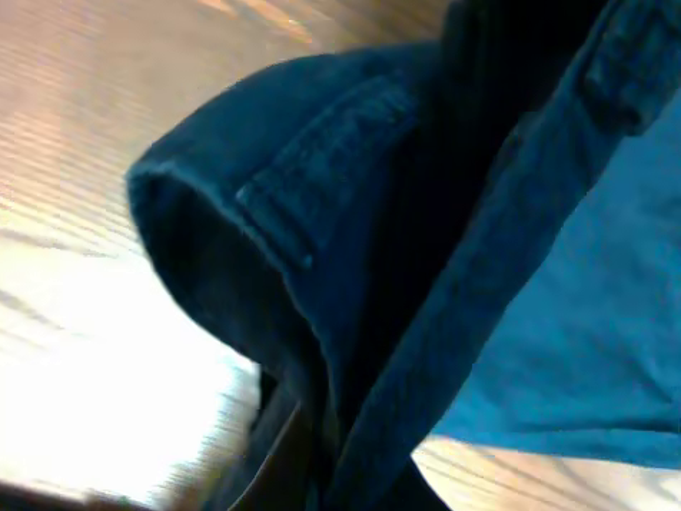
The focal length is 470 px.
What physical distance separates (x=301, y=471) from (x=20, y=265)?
34.2 centimetres

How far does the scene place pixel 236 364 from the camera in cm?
34.9

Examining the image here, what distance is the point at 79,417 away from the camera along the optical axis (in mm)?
348

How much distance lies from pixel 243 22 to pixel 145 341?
0.235 m

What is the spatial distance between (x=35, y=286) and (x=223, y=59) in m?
0.208

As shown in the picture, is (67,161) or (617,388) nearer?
(67,161)

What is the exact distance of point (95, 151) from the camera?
31.3 centimetres

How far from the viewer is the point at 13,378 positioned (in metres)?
0.339

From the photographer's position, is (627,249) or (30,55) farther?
(627,249)

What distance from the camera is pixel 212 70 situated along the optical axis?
0.310 meters

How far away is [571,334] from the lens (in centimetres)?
35.4

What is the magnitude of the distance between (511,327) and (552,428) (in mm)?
96

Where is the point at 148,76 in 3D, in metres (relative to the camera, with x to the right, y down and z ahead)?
(-0.128, -0.119, 0.307)

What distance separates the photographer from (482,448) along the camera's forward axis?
378 millimetres

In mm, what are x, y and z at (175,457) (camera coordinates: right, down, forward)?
(-129, 157, 360)

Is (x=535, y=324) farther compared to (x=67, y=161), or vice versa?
(x=535, y=324)

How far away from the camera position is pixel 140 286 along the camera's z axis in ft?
1.093

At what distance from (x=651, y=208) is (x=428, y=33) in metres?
0.210

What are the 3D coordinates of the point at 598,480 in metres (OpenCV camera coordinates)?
(0.219, 0.191, 0.392)

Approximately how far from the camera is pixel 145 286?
33.3 cm

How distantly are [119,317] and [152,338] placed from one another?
28mm
